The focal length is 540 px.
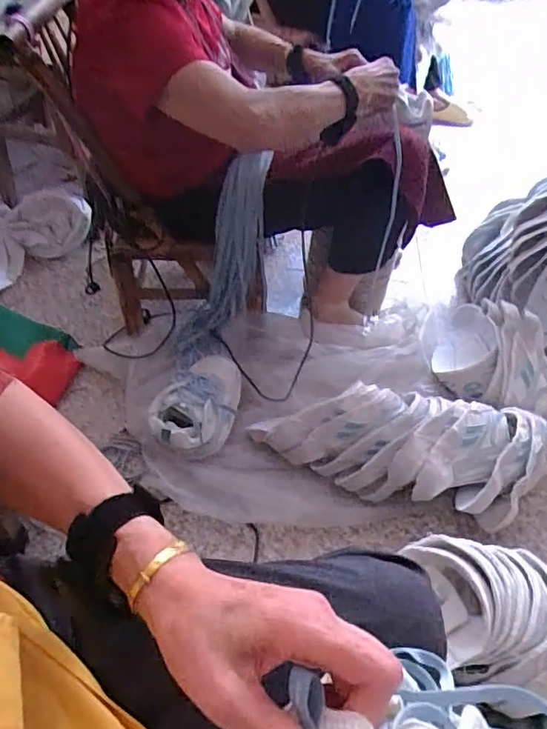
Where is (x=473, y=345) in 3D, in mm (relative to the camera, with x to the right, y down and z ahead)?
(437, -41, 1189)

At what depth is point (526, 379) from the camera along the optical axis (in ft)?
3.30

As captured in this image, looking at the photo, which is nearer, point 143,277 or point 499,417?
point 499,417

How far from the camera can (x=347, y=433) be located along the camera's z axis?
92.5 centimetres

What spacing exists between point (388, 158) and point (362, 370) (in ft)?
1.33

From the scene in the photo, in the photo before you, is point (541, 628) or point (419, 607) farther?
point (541, 628)

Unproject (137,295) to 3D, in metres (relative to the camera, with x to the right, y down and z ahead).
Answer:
(-0.270, -0.138, 1.079)

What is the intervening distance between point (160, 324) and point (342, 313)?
38.0cm

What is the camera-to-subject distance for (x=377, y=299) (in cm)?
120.0

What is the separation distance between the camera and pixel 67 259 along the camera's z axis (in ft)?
4.05

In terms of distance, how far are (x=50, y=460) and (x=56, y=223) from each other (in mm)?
1038

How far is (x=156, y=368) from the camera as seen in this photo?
108.0 cm

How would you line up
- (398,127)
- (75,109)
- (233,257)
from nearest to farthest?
1. (75,109)
2. (398,127)
3. (233,257)

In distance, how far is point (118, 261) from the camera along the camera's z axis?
1.02 m

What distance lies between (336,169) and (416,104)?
23.4 centimetres

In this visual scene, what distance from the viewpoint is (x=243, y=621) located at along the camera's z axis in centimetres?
27.6

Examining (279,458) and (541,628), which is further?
(279,458)

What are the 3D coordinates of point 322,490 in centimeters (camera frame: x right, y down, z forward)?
(8.5, 21.8, 94.2)

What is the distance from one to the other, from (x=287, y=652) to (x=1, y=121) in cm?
125.4

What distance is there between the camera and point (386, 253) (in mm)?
1098

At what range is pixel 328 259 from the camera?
1136 millimetres

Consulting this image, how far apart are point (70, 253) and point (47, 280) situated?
0.08 meters

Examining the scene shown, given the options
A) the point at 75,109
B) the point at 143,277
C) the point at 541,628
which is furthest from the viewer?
the point at 143,277
